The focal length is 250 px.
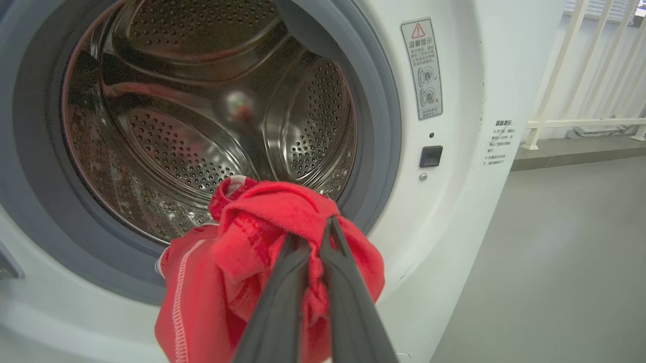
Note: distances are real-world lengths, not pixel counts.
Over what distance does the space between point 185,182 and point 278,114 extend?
0.26 m

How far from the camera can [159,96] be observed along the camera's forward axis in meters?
0.46

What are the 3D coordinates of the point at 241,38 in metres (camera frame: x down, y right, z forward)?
(-0.282, -0.150, 0.438)

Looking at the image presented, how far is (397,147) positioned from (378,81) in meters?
0.06

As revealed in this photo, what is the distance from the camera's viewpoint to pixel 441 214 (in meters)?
0.27

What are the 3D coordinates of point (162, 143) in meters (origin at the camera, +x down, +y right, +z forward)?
(-0.105, -0.337, 0.506)

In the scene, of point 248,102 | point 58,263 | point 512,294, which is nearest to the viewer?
point 58,263

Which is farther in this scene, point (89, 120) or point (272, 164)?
point (272, 164)

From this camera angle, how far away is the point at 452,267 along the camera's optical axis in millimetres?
313

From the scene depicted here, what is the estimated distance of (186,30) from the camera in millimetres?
416

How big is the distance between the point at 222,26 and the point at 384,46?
37.7 centimetres

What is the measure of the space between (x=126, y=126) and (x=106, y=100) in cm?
5.5

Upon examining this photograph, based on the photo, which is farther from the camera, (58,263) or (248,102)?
(248,102)

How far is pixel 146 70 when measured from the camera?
433 millimetres

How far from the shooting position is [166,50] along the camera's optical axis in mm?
423

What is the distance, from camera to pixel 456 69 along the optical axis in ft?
0.67

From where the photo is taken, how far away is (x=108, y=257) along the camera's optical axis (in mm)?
224

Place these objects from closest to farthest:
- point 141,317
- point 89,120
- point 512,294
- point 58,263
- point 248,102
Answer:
point 58,263, point 141,317, point 89,120, point 248,102, point 512,294

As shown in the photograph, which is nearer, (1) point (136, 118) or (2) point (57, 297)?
(2) point (57, 297)

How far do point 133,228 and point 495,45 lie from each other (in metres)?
0.40

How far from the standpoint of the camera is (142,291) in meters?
0.24

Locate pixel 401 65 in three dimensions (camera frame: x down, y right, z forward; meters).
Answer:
(-0.103, 0.062, 0.195)

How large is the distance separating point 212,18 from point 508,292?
3.040 feet
